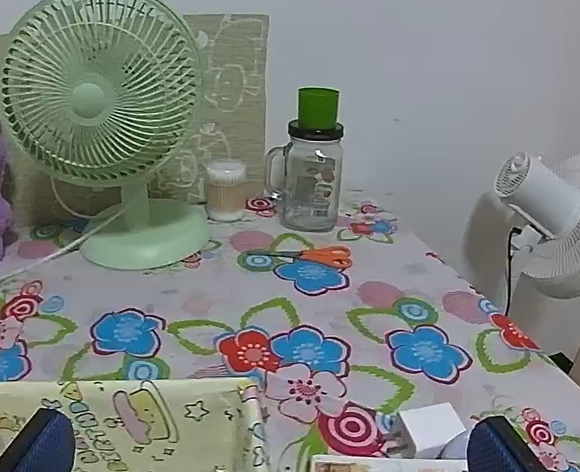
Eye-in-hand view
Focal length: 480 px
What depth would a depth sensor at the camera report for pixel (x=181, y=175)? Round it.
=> Approx. 70 centimeters
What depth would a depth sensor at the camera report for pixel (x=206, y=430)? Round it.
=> Approx. 26 centimeters
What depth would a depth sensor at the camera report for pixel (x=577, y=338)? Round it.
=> Approx. 133 centimeters
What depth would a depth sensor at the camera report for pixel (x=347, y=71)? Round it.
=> Approx. 71 centimeters
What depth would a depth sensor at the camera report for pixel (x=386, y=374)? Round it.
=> Approx. 40 centimeters
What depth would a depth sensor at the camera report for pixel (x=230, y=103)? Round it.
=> Approx. 68 centimeters
